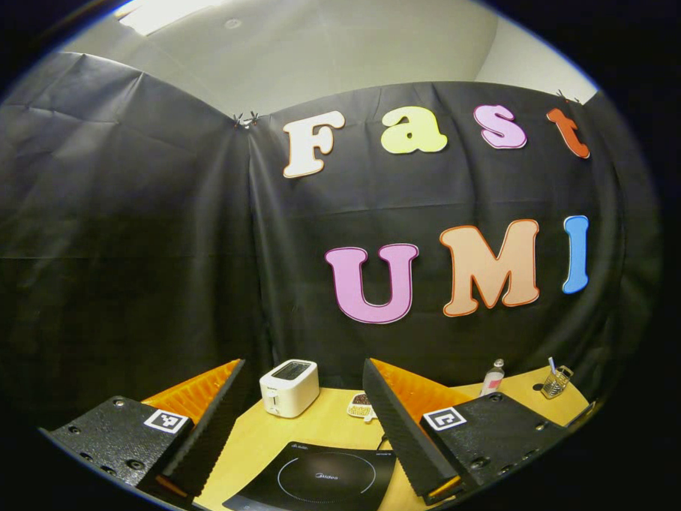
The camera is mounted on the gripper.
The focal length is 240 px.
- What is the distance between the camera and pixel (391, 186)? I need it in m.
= 0.759
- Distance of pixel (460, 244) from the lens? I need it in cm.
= 69.5
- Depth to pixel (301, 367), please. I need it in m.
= 0.692
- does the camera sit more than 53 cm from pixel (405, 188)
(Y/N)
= Y
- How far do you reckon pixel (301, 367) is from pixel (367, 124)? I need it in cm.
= 100.3
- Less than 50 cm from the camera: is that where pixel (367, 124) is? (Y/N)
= N
